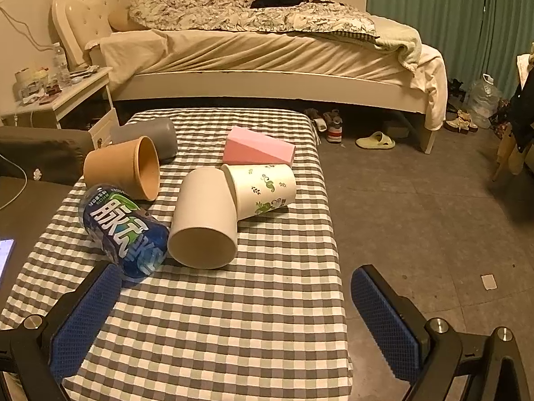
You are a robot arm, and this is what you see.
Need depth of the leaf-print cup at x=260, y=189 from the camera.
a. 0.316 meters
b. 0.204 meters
a.
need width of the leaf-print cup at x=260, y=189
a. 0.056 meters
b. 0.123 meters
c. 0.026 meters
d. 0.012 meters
a.
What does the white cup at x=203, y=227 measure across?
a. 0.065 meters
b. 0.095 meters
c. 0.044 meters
a.
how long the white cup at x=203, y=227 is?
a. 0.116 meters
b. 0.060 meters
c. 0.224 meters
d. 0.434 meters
a.
